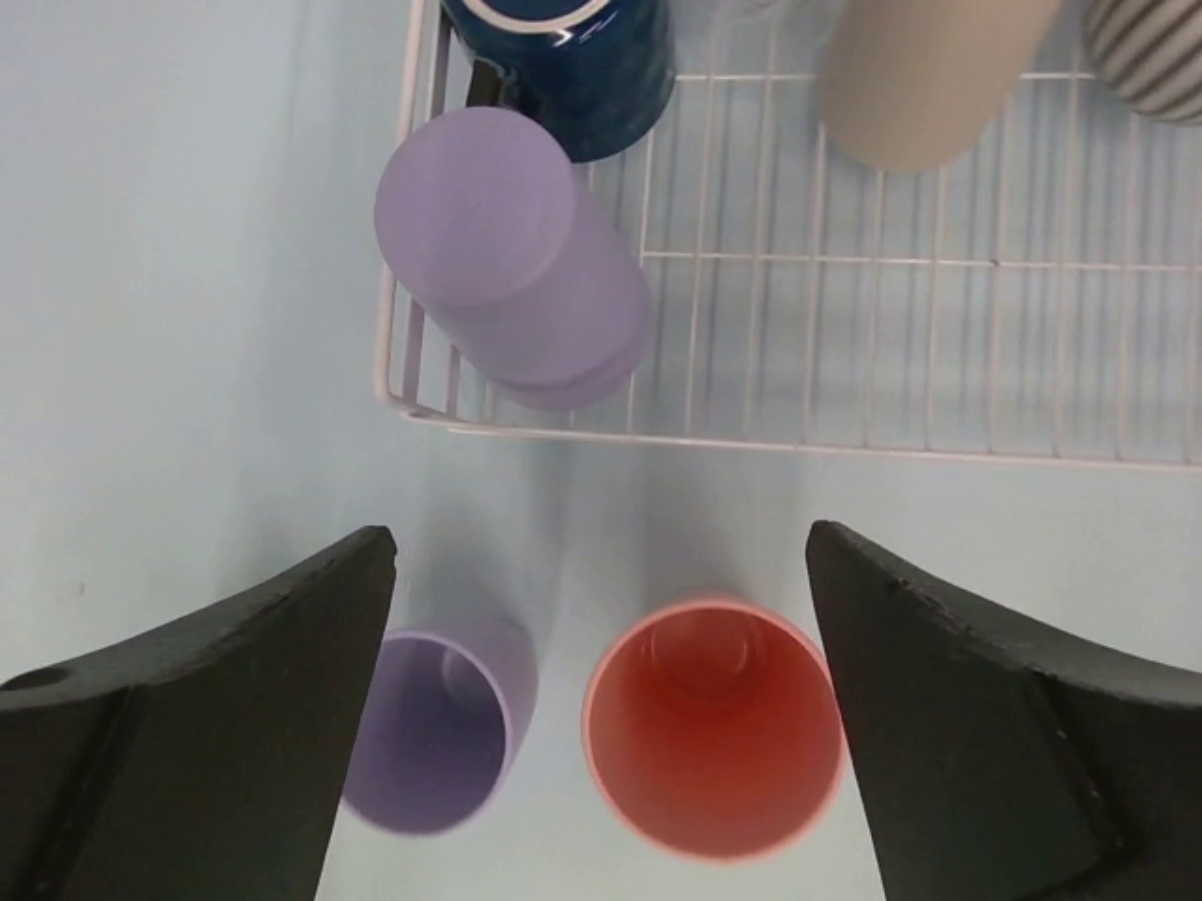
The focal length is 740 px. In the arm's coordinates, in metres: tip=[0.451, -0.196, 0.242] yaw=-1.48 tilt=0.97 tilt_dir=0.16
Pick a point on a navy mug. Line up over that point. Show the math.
Navy mug: at (586, 66)
Going straight down, the gripper lands at: (651, 529)
Offset right in the picture ≈ -0.015 m
Offset up in the picture ≈ 0.173 m
Picture right, in the arm's axes = (cos(yaw), sin(yaw)) = (cos(-1.48), sin(-1.48)) = (0.091, -0.996)
Picture up, in the arm's axes = (-sin(yaw), cos(yaw)) = (0.996, 0.091)
Move = offset right × picture right + offset up × picture up = -0.015 × (0.091, -0.996) + 0.173 × (0.996, 0.091) = (0.171, 0.031) m
Goal = tip + move = (0.451, -0.196) + (0.171, 0.031) = (0.622, -0.165) m
Length of the move = √(0.171² + 0.031²) = 0.174 m
Already lined up (within 0.02 m)? 0.174 ≥ 0.02, so no
